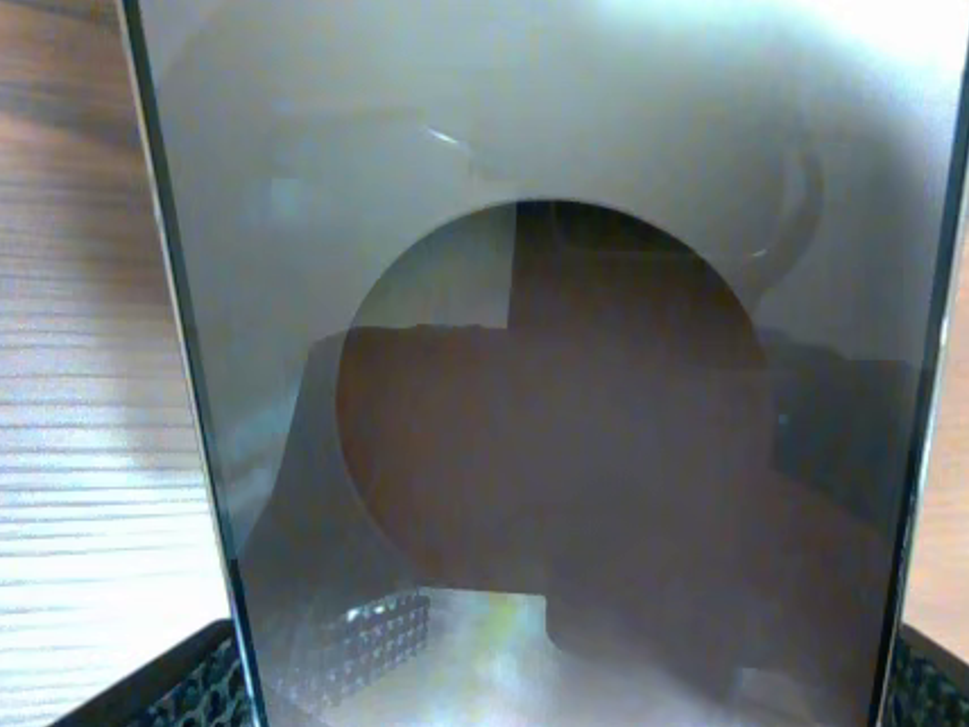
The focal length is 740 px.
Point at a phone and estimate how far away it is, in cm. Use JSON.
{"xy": [564, 223], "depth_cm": 7.3}
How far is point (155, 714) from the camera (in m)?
0.074
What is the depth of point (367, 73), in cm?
6.8
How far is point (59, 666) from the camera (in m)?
0.140
